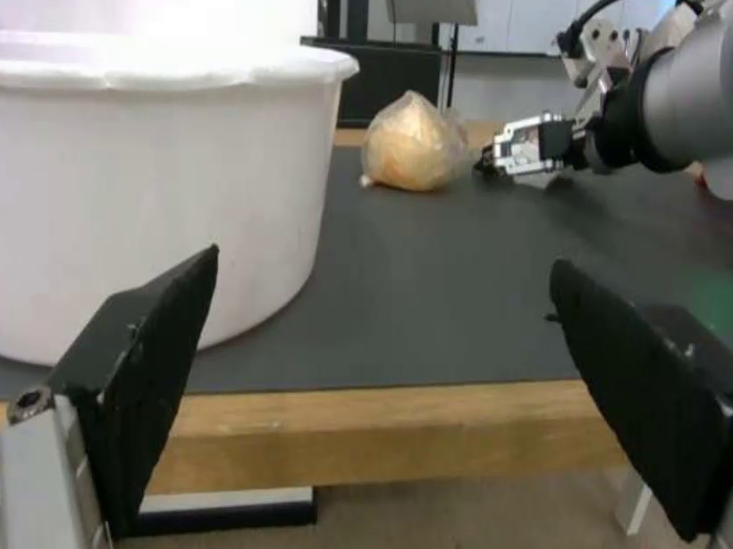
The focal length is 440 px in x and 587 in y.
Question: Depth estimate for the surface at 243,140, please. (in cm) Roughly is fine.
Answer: ~16 centimeters.

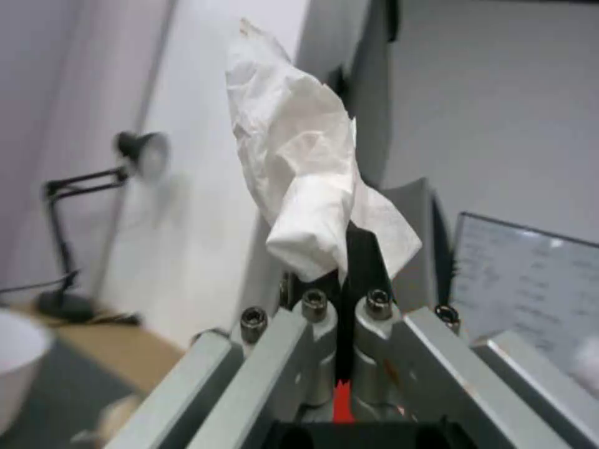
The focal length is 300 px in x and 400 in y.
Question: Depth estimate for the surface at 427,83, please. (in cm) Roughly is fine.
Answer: ~309 centimeters.

